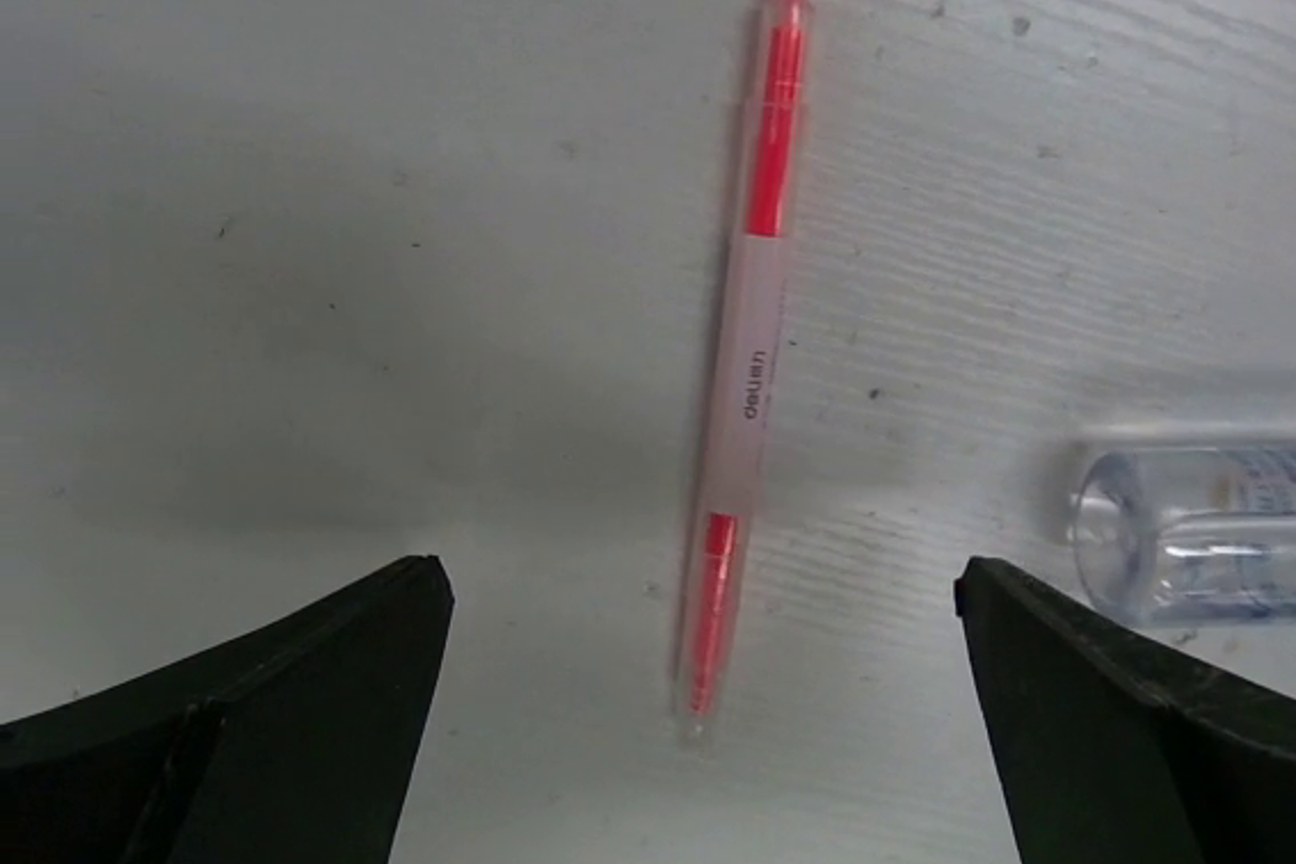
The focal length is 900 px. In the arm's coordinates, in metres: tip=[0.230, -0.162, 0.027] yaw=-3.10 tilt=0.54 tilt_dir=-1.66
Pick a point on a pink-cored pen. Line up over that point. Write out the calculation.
Pink-cored pen: pixel (748, 341)
Where the gripper would land: (698, 533)
Gap right in the image ≈ 0.010 m
Gap up in the image ≈ 0.037 m
Image right, in the arm's axes = (cos(yaw), sin(yaw)) = (cos(-3.10), sin(-3.10)) = (-0.999, -0.042)
Image up, in the arm's axes = (-sin(yaw), cos(yaw)) = (0.042, -0.999)
Move = gap right · image right + gap up · image up = 0.010 · (-0.999, -0.042) + 0.037 · (0.042, -0.999) = (-0.008, -0.037) m
Goal = tip + move = (0.230, -0.162) + (-0.008, -0.037) = (0.222, -0.199) m
Distance to move = √((-0.008)² + (-0.037)²) = 0.038 m
Lined up before the move (within 0.02 m)? 0.038 ≥ 0.02, so no
